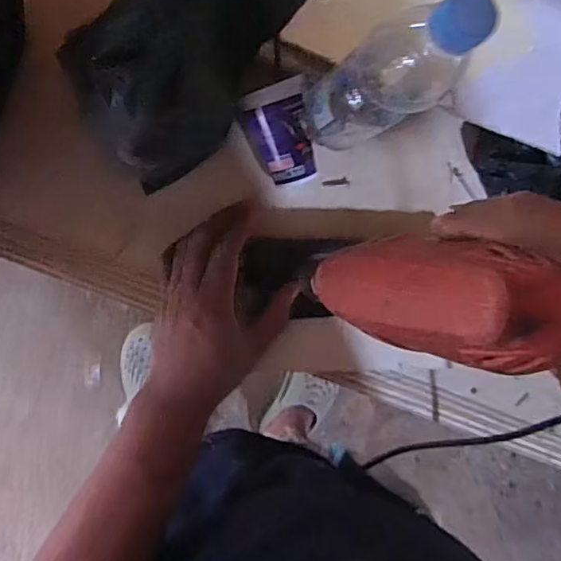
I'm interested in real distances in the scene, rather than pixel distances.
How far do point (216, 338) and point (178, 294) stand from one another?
0.046 m

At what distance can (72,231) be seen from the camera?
1.601ft

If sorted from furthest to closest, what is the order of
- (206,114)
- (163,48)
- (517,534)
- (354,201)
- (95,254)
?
(517,534), (354,201), (95,254), (206,114), (163,48)

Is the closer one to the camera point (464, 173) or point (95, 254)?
point (95, 254)

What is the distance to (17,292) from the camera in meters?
1.333

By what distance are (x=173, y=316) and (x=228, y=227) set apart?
0.083 meters

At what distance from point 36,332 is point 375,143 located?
1089 mm

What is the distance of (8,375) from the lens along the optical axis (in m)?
1.352

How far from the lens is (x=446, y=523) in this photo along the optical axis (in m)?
1.611

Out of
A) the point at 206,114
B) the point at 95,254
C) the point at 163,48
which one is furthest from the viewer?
the point at 95,254

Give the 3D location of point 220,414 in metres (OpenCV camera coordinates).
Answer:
(-0.154, 0.322, 1.475)

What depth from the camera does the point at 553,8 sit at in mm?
549

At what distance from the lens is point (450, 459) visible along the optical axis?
5.338 ft

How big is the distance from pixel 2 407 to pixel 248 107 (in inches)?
46.11

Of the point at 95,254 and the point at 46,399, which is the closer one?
the point at 95,254

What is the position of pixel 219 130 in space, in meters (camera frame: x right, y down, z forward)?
(-0.054, -0.131, 0.487)

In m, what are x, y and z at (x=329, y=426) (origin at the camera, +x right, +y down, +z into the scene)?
(0.118, 0.369, 1.572)

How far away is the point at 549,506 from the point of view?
1697mm

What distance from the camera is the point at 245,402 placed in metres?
1.495

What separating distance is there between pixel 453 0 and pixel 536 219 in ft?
0.497

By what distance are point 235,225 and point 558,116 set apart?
0.336m

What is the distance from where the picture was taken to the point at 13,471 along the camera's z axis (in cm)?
137.3

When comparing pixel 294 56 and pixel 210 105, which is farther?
pixel 294 56
